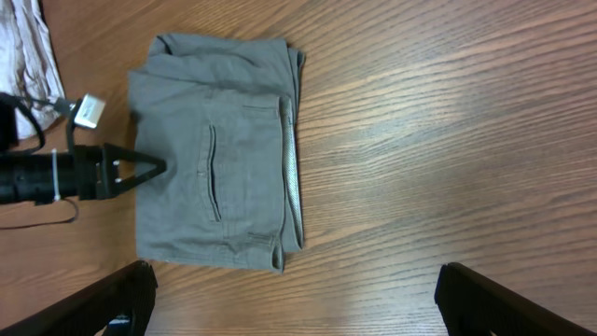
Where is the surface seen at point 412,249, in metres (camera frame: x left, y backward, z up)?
(-0.131, -0.338, -0.093)

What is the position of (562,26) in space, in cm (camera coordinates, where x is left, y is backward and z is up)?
(-24.3, -27.5, 12.8)

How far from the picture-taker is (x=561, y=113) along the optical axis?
0.917ft

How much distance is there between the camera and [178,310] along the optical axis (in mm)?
478

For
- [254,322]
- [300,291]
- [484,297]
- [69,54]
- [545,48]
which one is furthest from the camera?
[69,54]

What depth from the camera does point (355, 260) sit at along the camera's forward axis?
36.4cm

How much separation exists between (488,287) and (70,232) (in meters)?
0.691

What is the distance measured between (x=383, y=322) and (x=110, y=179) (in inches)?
14.35

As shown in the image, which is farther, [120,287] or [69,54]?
[69,54]

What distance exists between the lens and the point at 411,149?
33.1cm

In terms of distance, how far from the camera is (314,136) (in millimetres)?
372

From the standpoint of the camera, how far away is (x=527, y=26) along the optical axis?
28.4 centimetres

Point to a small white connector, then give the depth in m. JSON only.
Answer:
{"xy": [89, 110], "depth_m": 0.368}

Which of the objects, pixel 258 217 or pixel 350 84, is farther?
pixel 258 217

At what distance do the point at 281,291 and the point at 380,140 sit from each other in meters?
0.237

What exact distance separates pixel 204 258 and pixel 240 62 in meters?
0.278

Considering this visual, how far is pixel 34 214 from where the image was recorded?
1.993 feet

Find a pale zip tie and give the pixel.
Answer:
(54, 173)

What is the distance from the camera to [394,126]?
0.336 m
